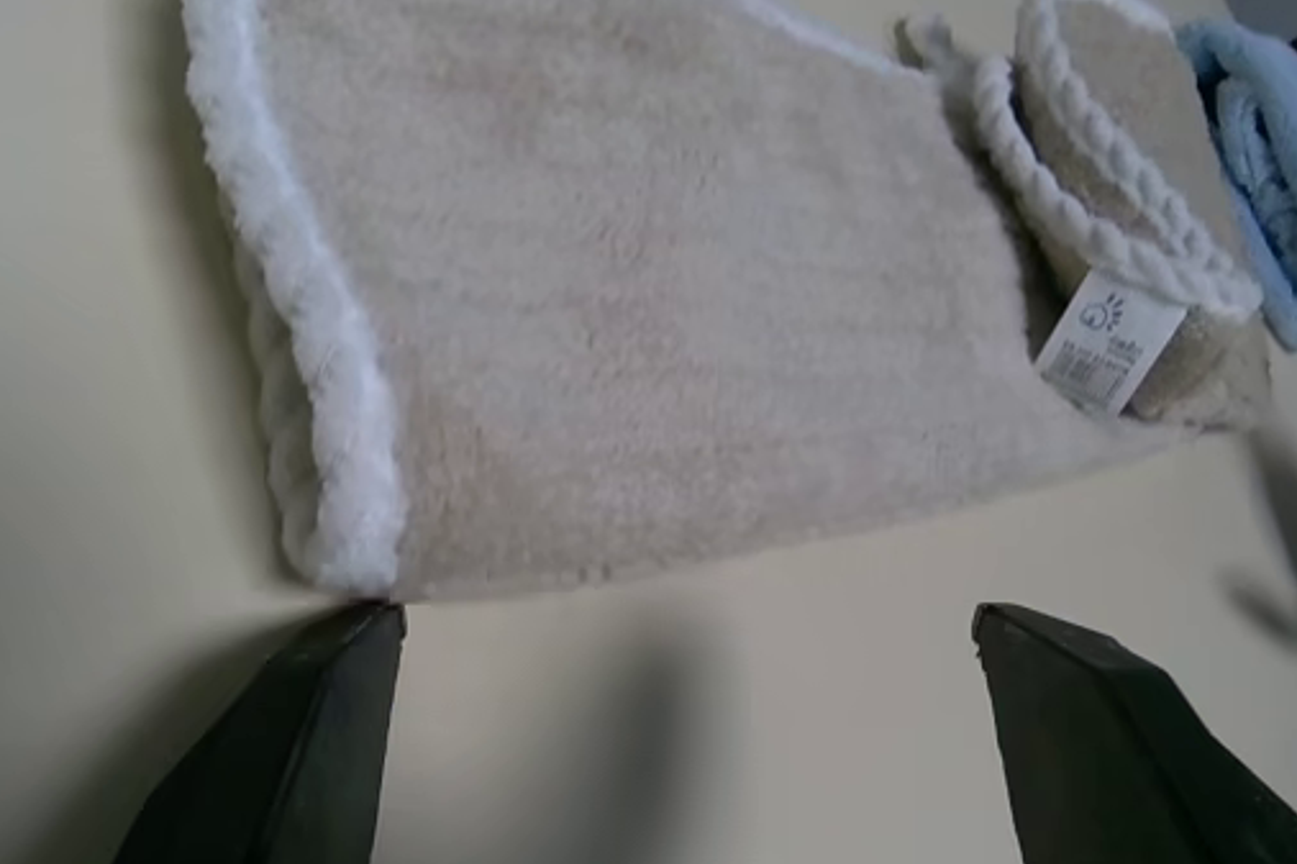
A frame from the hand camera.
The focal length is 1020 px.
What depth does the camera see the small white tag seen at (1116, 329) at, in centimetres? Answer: 27.0 cm
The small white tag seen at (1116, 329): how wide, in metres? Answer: 0.026 m
